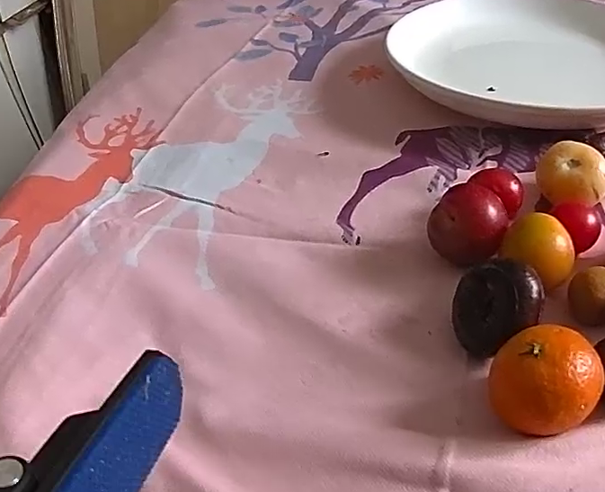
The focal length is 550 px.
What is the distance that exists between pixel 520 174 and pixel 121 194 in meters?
0.277

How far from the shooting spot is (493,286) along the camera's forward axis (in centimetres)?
22.8

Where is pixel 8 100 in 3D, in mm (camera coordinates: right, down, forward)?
(-848, -382, 1369)

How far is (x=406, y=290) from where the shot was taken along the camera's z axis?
27.6 centimetres

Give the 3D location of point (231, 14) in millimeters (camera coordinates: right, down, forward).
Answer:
(-99, -291, 663)

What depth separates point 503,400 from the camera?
0.631 ft

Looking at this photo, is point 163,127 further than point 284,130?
Yes

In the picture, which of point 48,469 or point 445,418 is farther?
point 445,418

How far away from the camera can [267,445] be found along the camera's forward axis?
0.720ft

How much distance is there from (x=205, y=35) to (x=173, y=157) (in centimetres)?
26.6

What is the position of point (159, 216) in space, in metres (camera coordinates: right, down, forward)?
(-0.096, -0.018, 0.361)

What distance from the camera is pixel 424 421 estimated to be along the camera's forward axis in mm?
213

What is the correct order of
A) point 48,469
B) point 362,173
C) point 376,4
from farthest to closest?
1. point 376,4
2. point 362,173
3. point 48,469

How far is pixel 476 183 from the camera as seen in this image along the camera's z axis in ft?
0.968

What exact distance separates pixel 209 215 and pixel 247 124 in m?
0.109

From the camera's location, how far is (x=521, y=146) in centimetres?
35.1

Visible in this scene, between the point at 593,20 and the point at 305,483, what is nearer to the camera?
the point at 305,483

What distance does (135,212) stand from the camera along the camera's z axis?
36.6 cm

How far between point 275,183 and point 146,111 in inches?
7.21

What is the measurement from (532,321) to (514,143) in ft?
0.584

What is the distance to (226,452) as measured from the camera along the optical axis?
22.0 cm

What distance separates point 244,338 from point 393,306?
0.075 m

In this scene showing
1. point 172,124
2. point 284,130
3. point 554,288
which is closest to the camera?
point 554,288
